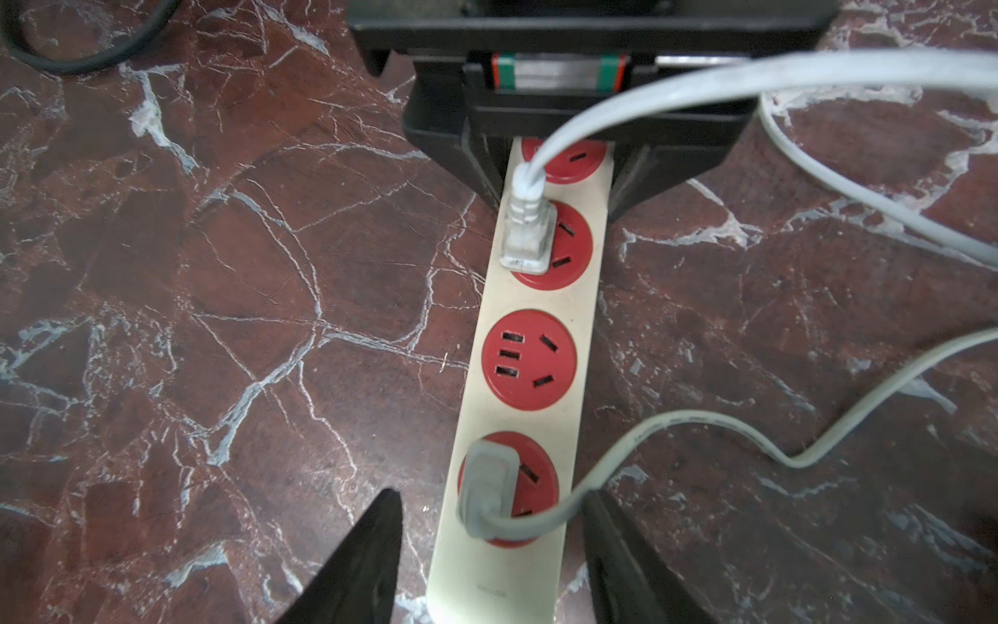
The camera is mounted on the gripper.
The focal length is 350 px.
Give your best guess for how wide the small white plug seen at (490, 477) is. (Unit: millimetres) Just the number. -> 18
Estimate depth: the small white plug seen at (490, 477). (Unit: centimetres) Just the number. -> 11.7
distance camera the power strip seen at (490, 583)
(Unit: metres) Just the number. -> 0.122
